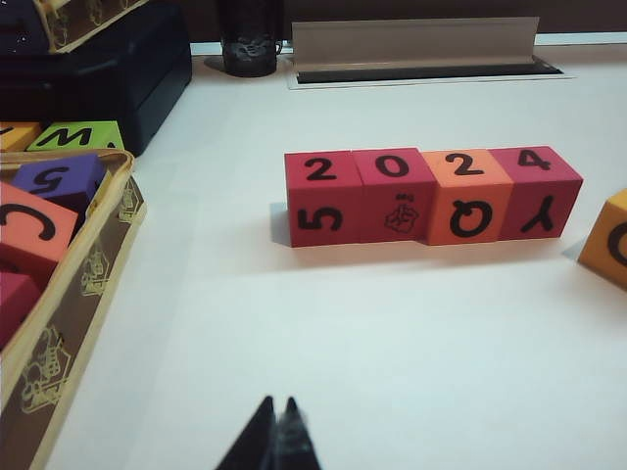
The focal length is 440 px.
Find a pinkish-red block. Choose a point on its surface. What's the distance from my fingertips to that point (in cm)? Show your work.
Where the fingertips would meet: pixel (278, 414), depth ≈ 9.5 cm
Pinkish-red block: pixel (547, 185), depth ≈ 30.4 cm
Ahead = object depth − fingertip depth = 30.4 − 9.5 = 20.9 cm
Right of the fingertips ≈ 16.2 cm
Down from the fingertips ≈ -7.2 cm
Straight-line distance = √(ahead² + right² + down²) = √(20.9² + 16.2² + (-7.2)²) = 27.4 cm
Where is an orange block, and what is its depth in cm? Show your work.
Location: (473, 191)
Edges: (467, 150), (471, 242)
Size in the image = √((471 − 467)² + (242 − 150)²) = 92 px
Physical size ≈ 6.8 cm
Depth = focal length × physical size ÷ size in the image = 440 × 6.8 ÷ 92 = 32.5 cm
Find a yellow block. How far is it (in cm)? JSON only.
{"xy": [603, 255], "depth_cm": 29.5}
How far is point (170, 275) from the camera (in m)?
0.300
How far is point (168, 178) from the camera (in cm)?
40.0
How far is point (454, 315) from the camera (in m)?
0.272
